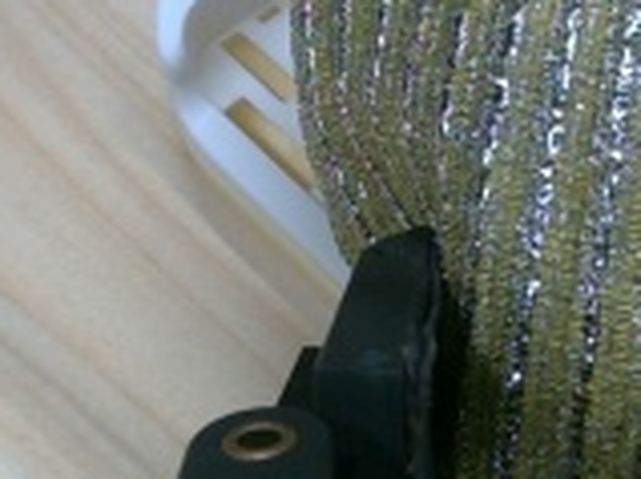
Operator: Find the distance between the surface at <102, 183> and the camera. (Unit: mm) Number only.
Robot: 176
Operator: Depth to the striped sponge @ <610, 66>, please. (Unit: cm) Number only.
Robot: 8.5
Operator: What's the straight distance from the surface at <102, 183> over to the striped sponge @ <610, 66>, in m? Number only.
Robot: 0.114
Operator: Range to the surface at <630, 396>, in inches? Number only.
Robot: 3.2
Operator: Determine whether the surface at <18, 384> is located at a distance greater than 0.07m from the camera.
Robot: Yep.
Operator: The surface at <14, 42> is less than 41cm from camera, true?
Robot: Yep.
